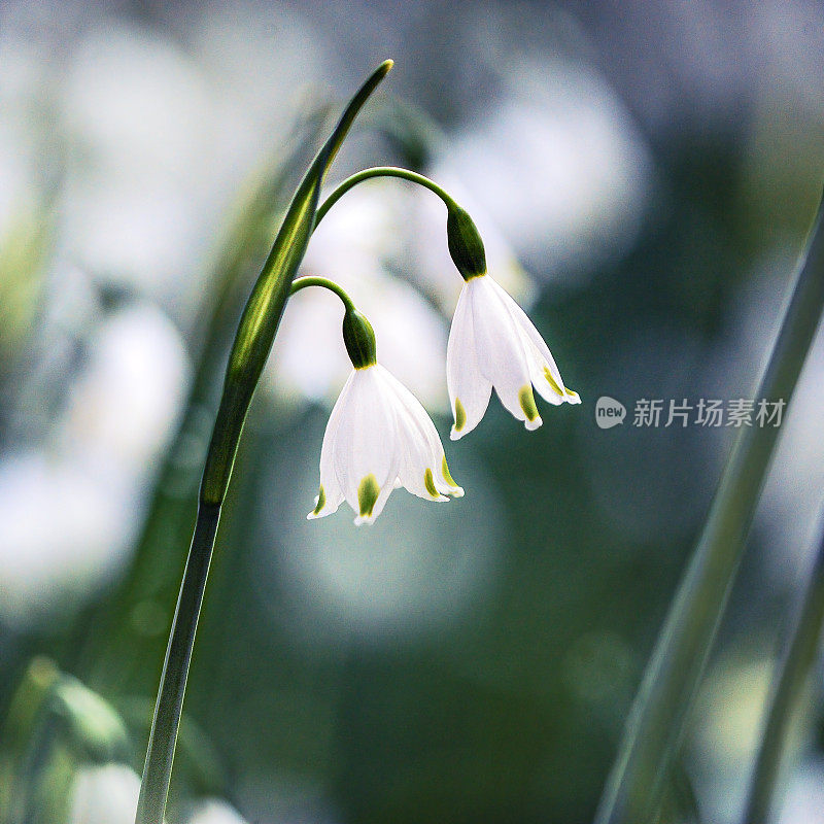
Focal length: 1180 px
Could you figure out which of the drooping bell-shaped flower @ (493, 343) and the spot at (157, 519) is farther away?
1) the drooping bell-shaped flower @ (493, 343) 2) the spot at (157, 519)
2) the spot at (157, 519)
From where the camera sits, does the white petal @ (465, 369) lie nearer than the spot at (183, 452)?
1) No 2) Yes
2) Yes
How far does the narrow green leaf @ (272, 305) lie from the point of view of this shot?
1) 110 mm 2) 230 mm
1) 110 mm
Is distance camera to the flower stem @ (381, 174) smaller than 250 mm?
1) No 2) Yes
2) Yes
